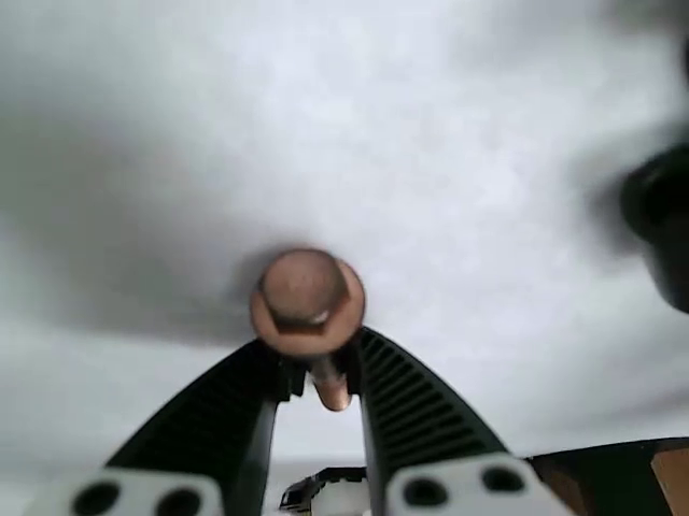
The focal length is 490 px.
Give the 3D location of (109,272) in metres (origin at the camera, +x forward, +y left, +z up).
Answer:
(0.116, 0.054, -0.005)

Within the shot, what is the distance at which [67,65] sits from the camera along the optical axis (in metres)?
0.075

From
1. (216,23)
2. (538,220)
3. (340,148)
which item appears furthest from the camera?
(538,220)

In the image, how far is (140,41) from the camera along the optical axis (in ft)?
0.242

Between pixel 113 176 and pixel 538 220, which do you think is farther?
pixel 538 220

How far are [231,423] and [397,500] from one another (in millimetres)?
36

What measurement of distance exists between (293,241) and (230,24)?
0.051 m

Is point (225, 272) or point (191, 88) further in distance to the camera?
point (225, 272)

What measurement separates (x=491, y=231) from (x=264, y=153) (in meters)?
0.058

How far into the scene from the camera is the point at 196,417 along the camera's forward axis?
0.093 meters

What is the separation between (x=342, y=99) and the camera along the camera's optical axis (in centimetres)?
8.5

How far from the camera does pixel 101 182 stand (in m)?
0.094

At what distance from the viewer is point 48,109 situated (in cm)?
8.1

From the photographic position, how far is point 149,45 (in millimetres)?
74

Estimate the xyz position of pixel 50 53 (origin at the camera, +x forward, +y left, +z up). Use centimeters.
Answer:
(7.4, 4.3, 3.0)

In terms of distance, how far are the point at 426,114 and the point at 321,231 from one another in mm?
36

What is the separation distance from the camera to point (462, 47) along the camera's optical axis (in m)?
0.080

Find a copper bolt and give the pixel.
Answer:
(307, 301)
